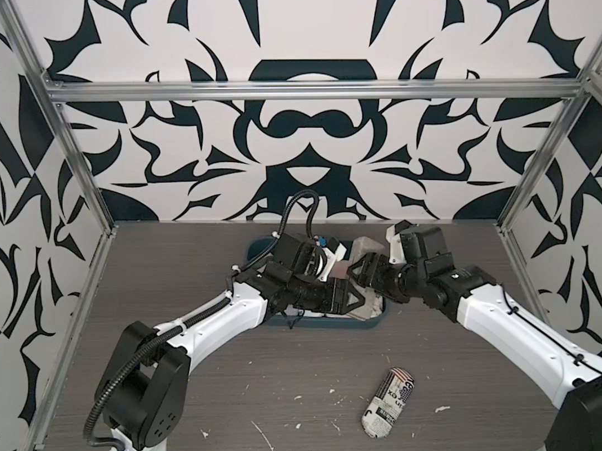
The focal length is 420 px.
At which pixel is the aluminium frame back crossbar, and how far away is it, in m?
(54, 89), 0.929 m
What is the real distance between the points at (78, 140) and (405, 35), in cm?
80.6
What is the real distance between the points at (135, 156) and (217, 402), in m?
0.656
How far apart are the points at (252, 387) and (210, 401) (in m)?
0.092
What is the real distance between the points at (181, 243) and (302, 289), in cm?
61.4
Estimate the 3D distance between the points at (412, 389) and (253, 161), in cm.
68.4
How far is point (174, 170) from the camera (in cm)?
113.8
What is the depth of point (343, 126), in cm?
104.2
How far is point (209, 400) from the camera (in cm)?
90.4
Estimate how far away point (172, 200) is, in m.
1.210
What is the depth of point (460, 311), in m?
0.596
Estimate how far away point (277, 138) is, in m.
1.066
